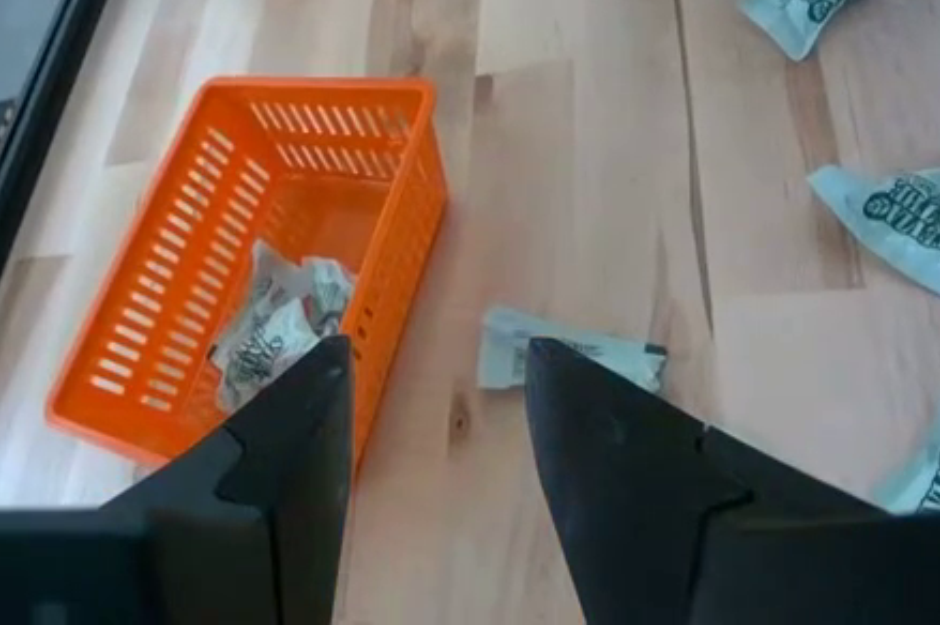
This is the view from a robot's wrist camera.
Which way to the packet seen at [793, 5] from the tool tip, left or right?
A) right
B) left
A
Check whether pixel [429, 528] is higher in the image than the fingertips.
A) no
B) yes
A
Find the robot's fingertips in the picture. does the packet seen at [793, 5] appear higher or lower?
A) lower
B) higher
B
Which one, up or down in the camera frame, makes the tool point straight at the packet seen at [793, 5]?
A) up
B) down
A
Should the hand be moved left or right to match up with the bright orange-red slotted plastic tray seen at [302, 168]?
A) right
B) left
B
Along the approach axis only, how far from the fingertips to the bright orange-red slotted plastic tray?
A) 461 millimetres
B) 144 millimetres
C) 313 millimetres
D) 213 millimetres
D
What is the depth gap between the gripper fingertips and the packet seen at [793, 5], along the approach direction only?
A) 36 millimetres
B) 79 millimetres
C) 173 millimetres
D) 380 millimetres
C
